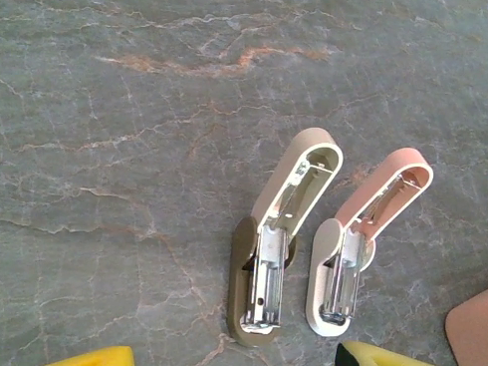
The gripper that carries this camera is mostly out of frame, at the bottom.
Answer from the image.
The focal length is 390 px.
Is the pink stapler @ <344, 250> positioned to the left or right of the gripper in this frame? My answer: right.
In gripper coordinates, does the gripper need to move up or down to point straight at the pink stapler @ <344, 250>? It's down in the gripper's frame.
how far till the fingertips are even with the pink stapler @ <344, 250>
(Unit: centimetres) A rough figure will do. About 13 centimetres.
